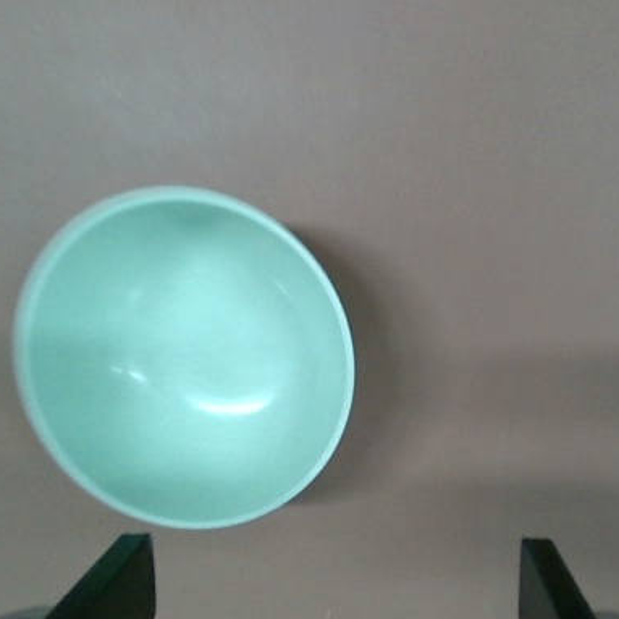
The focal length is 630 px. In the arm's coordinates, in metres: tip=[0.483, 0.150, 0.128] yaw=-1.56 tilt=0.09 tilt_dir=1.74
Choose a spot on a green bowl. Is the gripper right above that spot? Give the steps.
Green bowl: at (183, 357)
Where the gripper would land: (382, 413)
Offset right in the image ≈ -0.092 m
Offset up in the image ≈ 0.029 m
Image right, in the arm's axes = (cos(yaw), sin(yaw)) = (cos(-1.56), sin(-1.56)) = (0.011, -1.000)
Image up, in the arm's axes = (-sin(yaw), cos(yaw)) = (1.000, 0.011)
Move = offset right · image right + offset up · image up = -0.092 · (0.011, -1.000) + 0.029 · (1.000, 0.011) = (0.028, 0.092) m
Target = tip + move = (0.483, 0.150) + (0.028, 0.092) = (0.511, 0.242) m
Distance to move = √(0.028² + 0.092²) = 0.096 m
Lined up (within 0.02 m)? 0.096 ≥ 0.02, so no
